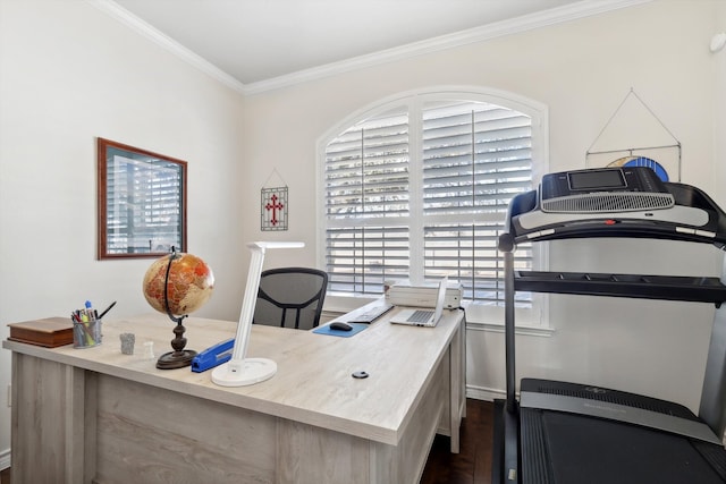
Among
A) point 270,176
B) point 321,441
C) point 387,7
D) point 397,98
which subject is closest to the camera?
point 321,441

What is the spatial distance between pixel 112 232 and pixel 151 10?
5.16ft

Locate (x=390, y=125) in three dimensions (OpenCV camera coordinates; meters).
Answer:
(0.24, -0.99, 2.82)

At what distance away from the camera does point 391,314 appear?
79.0 inches

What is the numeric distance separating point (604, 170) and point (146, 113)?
306 centimetres

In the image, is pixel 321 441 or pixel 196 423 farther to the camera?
pixel 196 423

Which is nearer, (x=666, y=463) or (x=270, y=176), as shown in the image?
(x=666, y=463)

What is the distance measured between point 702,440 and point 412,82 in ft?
9.00

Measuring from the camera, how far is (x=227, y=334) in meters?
1.57

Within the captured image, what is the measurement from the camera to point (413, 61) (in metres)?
2.73

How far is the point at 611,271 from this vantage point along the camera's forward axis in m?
2.16

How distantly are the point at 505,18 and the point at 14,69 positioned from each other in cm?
305

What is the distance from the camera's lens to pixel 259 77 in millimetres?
3227

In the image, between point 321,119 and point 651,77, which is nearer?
point 651,77

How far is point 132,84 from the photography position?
2.41m

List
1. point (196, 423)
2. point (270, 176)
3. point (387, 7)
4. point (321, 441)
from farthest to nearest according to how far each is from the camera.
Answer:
point (270, 176)
point (387, 7)
point (196, 423)
point (321, 441)

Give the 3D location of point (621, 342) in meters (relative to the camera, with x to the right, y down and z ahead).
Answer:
(1.68, 0.66, 2.16)

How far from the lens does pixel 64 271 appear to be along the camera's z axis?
79.0 inches

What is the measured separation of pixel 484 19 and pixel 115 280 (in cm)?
321

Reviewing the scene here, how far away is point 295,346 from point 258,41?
2.46 meters

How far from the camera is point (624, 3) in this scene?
2.16m

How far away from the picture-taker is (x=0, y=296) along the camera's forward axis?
5.73 ft

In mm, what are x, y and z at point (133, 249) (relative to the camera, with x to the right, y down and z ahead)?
(-1654, 57, 2389)
